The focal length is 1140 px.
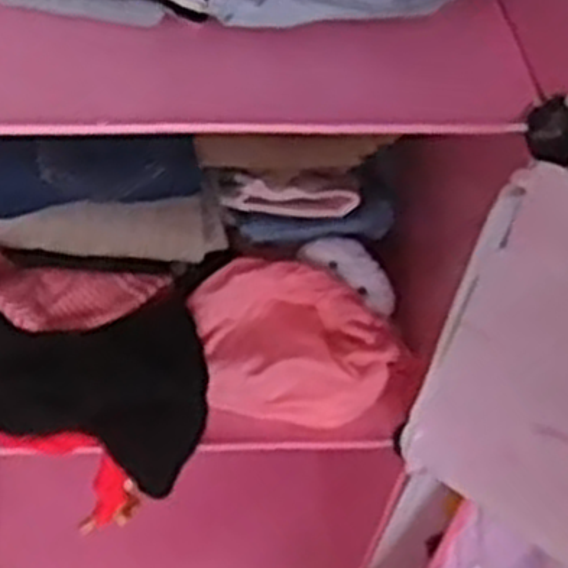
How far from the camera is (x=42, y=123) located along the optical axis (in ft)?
2.03

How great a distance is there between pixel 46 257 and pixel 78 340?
0.252ft

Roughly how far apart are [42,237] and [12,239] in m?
0.02

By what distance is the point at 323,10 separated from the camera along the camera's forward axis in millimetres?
680

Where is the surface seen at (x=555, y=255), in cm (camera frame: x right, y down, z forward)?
(16.2, -1.9, 70.9)

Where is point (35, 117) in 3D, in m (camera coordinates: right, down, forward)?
(-0.141, -0.094, 0.631)

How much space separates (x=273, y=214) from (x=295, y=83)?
10.02 inches

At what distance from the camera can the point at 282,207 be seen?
93.5 centimetres

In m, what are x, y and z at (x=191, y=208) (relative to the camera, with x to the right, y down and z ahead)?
(-0.073, -0.060, 0.901)

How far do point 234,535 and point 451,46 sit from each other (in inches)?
26.43

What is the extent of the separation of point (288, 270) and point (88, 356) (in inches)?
6.59

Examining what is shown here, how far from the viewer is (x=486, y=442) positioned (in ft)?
2.84

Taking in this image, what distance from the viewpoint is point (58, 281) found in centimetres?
86.8

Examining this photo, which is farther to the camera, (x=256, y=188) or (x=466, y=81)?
(x=256, y=188)

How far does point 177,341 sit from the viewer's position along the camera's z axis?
0.88m

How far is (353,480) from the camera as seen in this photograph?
3.845 ft

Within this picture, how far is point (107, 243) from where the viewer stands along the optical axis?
894 millimetres

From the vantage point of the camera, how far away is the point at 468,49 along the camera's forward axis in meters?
0.70

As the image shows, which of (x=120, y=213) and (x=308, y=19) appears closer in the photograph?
(x=308, y=19)

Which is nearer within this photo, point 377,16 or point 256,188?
point 377,16

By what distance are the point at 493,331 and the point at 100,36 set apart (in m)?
0.33
